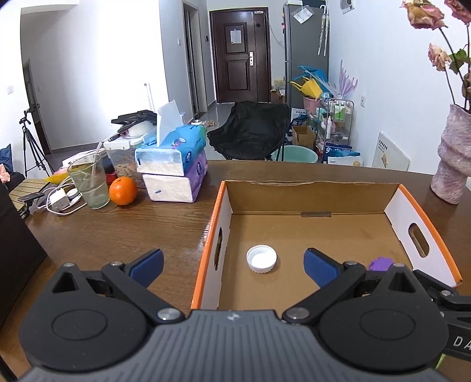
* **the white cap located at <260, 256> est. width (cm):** 4.1
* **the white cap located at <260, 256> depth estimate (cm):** 29.4
